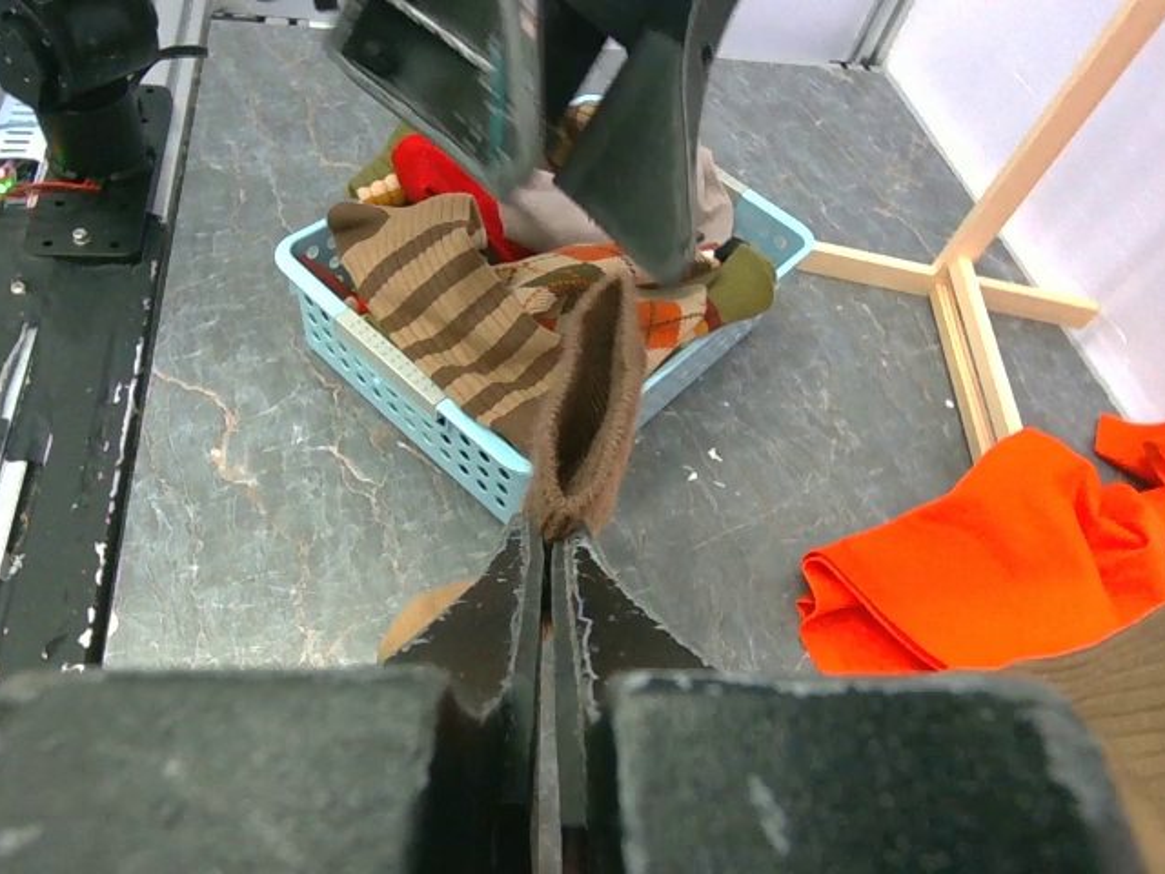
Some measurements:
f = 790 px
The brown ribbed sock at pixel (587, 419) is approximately sixteen millimetres in width.
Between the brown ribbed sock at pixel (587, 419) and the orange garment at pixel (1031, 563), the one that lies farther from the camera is the orange garment.
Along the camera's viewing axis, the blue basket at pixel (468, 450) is four hundred twenty millimetres out.
